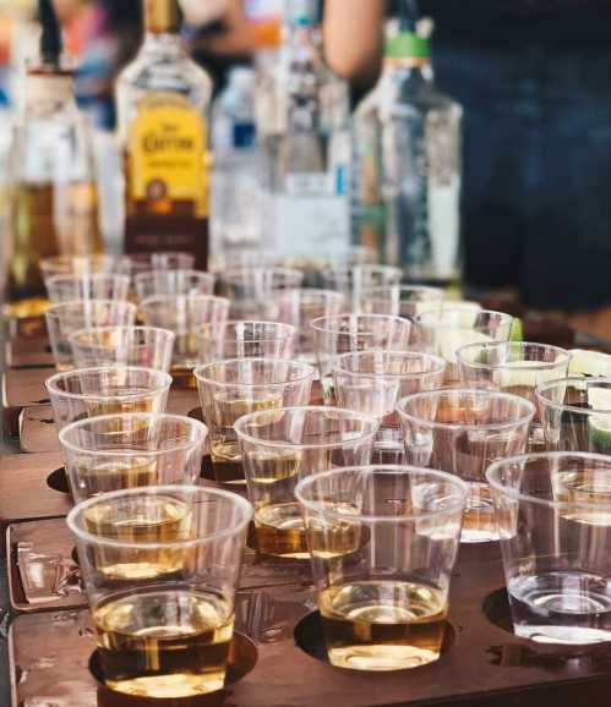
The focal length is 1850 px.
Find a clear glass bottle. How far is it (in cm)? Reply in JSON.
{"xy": [409, 159], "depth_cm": 173.8}
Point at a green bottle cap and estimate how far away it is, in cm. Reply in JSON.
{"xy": [408, 47], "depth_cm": 164.2}
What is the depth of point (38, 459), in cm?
116.9
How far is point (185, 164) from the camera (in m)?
1.585
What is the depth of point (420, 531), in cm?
95.8
